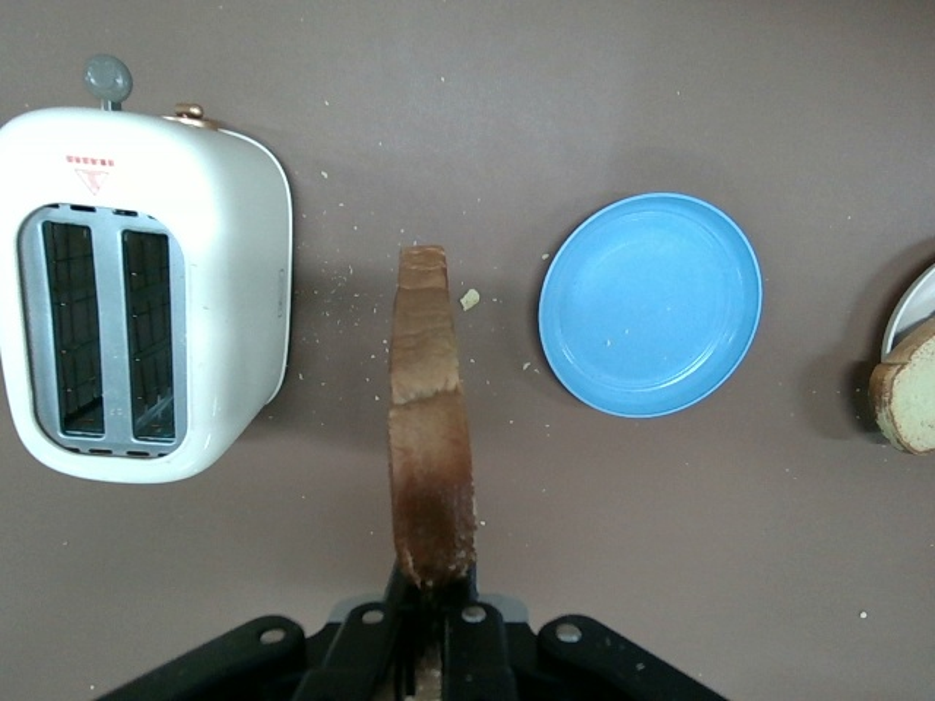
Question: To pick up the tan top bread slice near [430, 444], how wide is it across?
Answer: About 0.7 inches.

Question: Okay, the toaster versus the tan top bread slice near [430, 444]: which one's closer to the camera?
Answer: The tan top bread slice.

